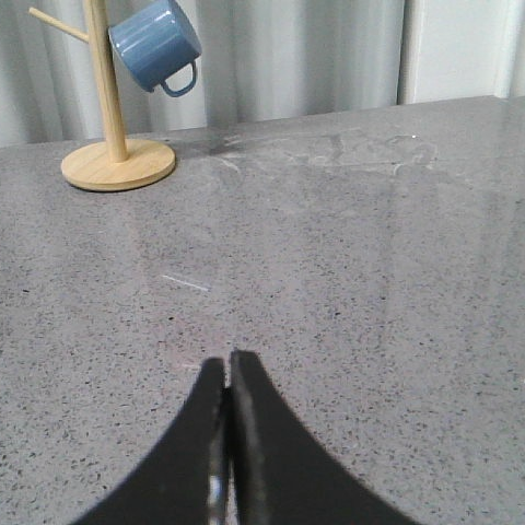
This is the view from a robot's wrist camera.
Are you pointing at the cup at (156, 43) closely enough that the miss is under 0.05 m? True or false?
false
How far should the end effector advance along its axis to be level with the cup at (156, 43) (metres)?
around 0.438 m
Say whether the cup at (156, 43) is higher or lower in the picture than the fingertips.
higher
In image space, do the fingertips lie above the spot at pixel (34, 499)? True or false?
true
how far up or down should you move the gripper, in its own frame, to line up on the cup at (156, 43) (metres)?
0.076 m up
